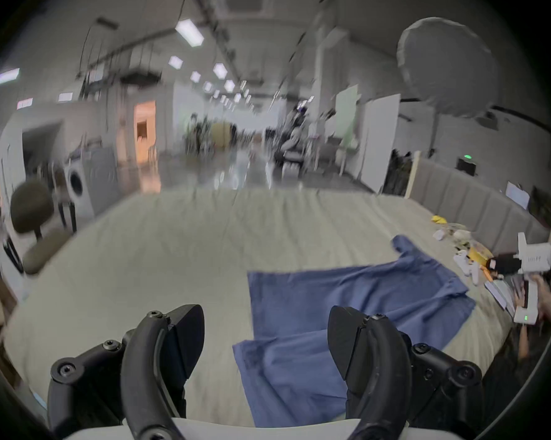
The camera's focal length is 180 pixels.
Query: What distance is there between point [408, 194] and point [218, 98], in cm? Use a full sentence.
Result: Going straight from point [408, 194] to point [218, 98] covers 708.1 cm.
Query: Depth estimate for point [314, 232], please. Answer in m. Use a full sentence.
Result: The camera sees point [314, 232] at a depth of 0.590 m.
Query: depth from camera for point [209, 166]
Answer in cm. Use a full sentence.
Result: Relative to the camera, point [209, 166] sits at a depth of 398.0 cm.
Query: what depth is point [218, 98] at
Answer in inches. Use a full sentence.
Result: Along the camera's viewing axis, point [218, 98] is 219.3 in out.
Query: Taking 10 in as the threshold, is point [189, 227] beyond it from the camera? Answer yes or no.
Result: yes
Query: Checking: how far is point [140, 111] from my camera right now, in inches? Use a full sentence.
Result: The estimated depth of point [140, 111] from the camera is 178.8 in.
